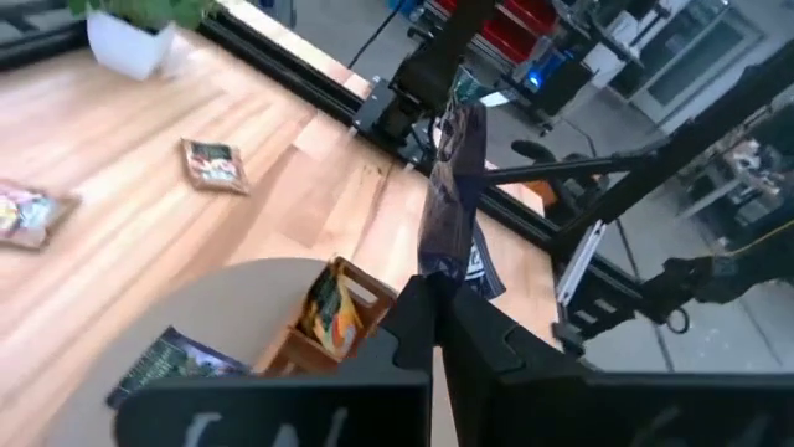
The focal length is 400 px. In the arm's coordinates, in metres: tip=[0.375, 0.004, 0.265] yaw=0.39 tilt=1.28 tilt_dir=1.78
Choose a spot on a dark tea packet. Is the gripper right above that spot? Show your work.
Dark tea packet: pixel (453, 186)
Where the gripper would land: (437, 297)
Gap right in the picture ≈ -0.011 m, ignoring height (the point only appears right of the landing spot because of the viewpoint)
Gap up in the picture ≈ 0.013 m
Picture right, in the arm's axes = (cos(yaw), sin(yaw)) = (cos(0.39), sin(0.39)) = (0.925, 0.380)
Picture up, in the arm's axes = (-sin(yaw), cos(yaw)) = (-0.380, 0.925)
Move = gap right × picture right + gap up × picture up = -0.011 × (0.925, 0.380) + 0.013 × (-0.380, 0.925) = (-0.015, 0.008) m
Target = tip + move = (0.375, 0.004) + (-0.015, 0.008) = (0.360, 0.012) m
Distance to move = √((-0.015)² + 0.008²) = 0.017 m
Lined up (within 0.02 m)? 0.017 < 0.02, so yes
